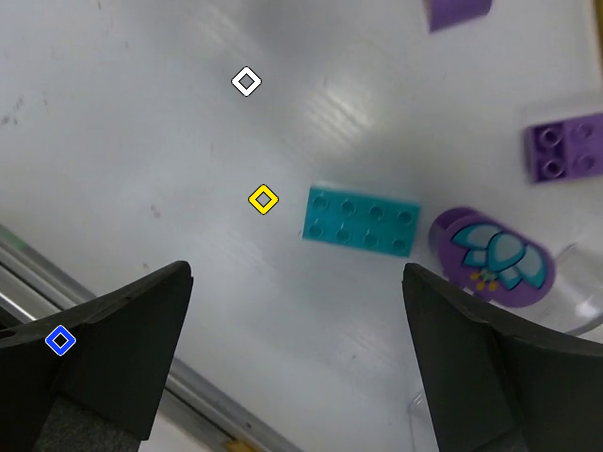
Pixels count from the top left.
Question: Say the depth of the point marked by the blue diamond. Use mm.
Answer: Maybe 74 millimeters.

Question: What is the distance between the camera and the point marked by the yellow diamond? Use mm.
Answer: About 235 millimeters.

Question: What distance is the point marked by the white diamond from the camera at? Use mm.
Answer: Its depth is about 222 millimeters.

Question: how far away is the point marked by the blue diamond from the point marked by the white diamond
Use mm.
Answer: About 185 millimeters apart.

